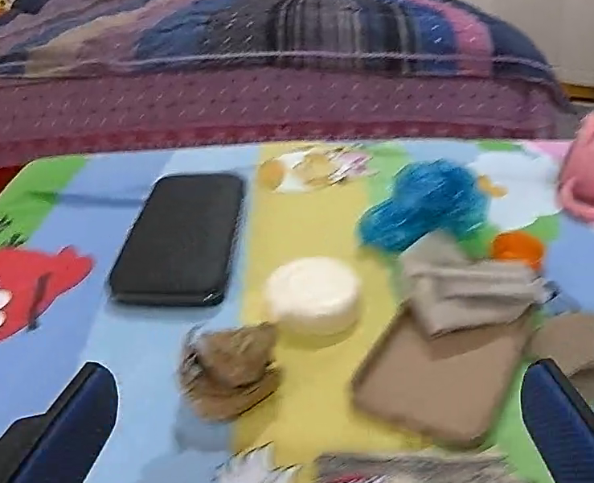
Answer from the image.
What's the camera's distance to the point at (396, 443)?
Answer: 218 mm
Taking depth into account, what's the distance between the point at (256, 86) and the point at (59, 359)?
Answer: 926 mm
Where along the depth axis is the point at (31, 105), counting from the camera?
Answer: 1113 mm
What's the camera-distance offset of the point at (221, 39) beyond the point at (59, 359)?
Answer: 817 mm
